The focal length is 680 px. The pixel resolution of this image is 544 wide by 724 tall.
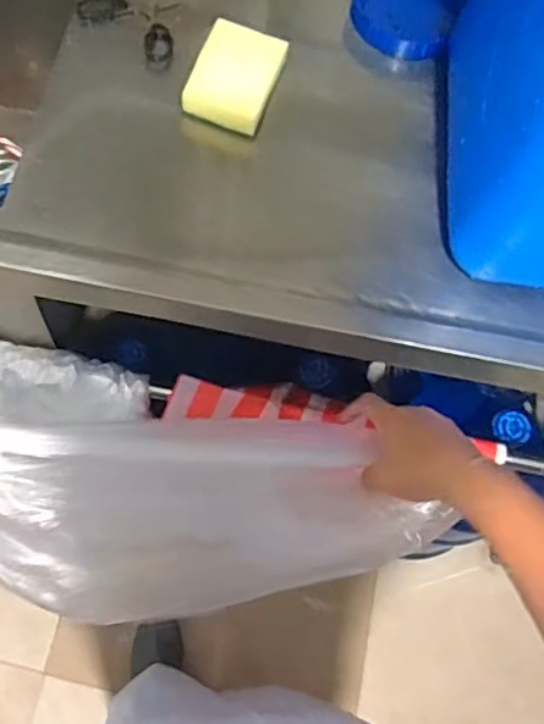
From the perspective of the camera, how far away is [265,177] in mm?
713

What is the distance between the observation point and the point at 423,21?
2.517 ft

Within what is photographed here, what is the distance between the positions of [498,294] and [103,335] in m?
0.553

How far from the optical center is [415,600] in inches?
54.10

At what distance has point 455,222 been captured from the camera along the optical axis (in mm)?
634

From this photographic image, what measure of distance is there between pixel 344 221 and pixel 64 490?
0.391 m

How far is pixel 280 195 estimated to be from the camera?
0.705 metres

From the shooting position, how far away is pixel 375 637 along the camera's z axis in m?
1.403

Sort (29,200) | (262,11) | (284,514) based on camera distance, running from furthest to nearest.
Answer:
(262,11) > (29,200) > (284,514)

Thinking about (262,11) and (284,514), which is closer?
(284,514)

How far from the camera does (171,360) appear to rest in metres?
1.019

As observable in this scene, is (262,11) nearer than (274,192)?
No

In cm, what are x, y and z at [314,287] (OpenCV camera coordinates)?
(3.8, -6.9, 67.5)

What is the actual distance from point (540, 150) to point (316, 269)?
22.4 centimetres

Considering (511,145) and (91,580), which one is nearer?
(91,580)

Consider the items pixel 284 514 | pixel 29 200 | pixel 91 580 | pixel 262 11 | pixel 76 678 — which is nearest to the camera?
pixel 91 580

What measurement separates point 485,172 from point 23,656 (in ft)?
3.869

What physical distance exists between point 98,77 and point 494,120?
38.7cm

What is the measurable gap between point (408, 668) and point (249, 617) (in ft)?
1.100

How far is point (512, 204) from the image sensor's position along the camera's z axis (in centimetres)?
57.7

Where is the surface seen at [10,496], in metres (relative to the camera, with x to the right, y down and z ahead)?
(-0.182, 0.094, 0.449)

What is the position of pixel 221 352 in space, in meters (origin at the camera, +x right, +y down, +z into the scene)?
(-0.079, -0.011, 1.024)

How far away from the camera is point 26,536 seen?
17.04 inches
